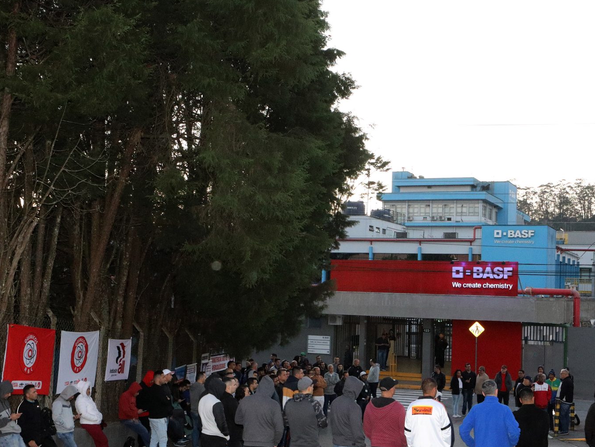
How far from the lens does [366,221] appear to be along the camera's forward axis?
7059 centimetres

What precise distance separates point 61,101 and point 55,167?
2.57m

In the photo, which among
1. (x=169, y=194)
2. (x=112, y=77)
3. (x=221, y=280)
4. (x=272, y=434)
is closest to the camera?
(x=272, y=434)

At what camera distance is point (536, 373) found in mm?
29261

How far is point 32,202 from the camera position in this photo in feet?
43.7

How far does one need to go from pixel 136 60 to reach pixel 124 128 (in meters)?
3.12

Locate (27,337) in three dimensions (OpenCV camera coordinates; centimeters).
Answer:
(-379, 161, 1228)

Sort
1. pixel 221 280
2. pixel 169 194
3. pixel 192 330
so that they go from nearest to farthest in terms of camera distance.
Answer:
1. pixel 169 194
2. pixel 221 280
3. pixel 192 330

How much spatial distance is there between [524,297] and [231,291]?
1893 centimetres

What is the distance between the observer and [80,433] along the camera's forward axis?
44.3ft

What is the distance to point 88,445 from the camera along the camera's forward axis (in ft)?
44.5

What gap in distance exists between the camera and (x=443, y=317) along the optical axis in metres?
32.7

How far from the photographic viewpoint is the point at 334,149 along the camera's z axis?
17106 mm

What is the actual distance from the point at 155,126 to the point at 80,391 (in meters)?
4.74

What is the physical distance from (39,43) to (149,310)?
353 inches

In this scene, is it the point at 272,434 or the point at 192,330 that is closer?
the point at 272,434

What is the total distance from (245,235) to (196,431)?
11.2ft

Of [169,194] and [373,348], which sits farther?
[373,348]

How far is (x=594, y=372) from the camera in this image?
96.1ft

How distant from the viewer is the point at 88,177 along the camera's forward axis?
47.3 feet

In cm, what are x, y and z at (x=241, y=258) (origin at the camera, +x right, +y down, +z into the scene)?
(-88, 55, 1356)

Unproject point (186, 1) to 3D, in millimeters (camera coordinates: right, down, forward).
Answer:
(-1678, -3385, 13405)

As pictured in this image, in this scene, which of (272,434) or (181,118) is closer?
(272,434)
